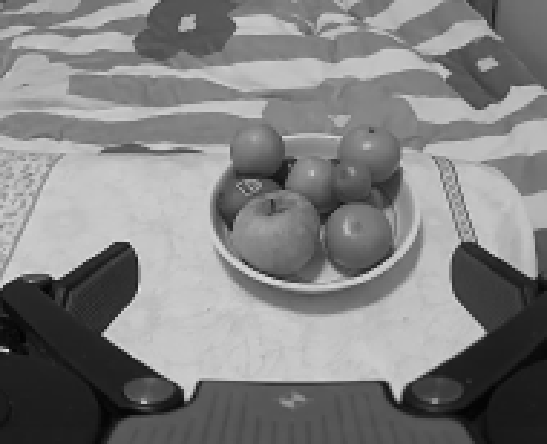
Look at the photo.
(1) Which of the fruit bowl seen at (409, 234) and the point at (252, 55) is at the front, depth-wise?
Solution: fruit bowl seen at (409, 234)
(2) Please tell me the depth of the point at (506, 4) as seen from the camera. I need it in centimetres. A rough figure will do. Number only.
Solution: 133
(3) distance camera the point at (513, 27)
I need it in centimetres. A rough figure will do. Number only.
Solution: 132
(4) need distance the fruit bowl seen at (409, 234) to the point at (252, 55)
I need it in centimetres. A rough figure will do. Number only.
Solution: 68
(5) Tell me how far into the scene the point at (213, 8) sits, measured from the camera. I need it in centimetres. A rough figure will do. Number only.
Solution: 108
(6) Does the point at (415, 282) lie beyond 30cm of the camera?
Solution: yes
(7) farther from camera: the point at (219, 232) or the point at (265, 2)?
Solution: point at (265, 2)
